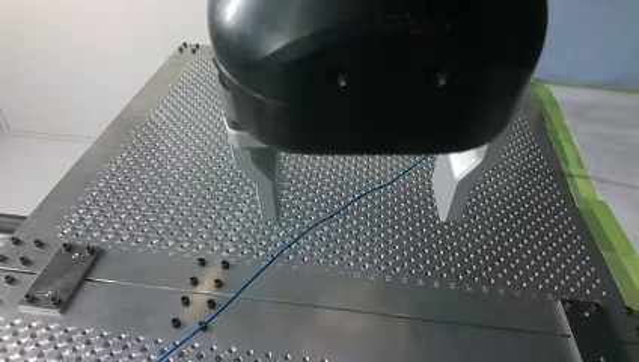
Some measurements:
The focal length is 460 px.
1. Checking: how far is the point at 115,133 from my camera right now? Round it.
Around 31 in.
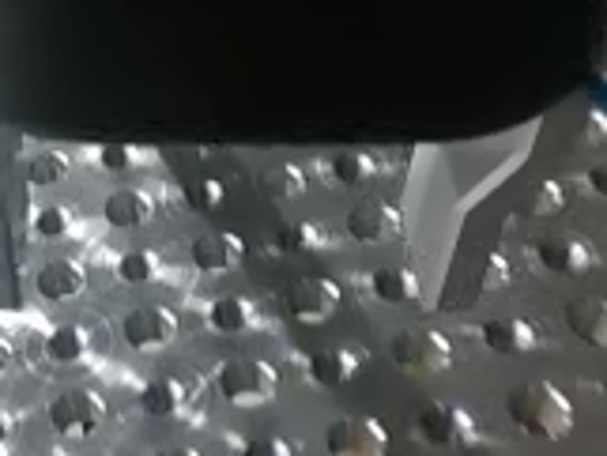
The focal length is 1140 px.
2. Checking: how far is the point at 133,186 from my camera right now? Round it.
Around 8 in.
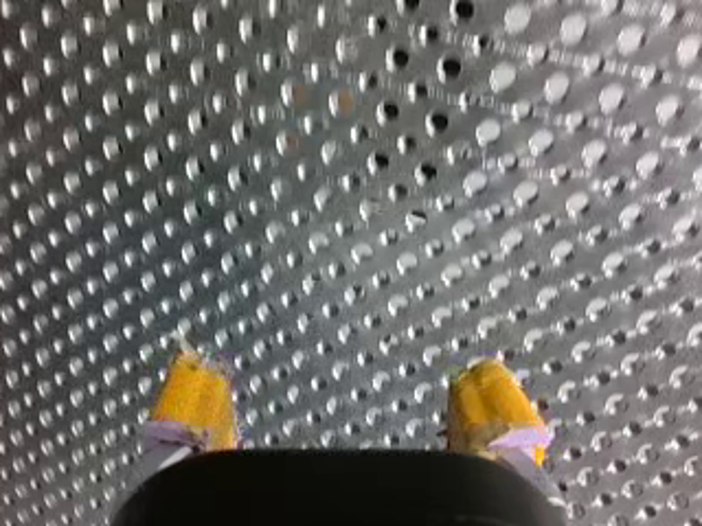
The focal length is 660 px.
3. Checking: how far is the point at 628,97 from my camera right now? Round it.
Around 10 in.
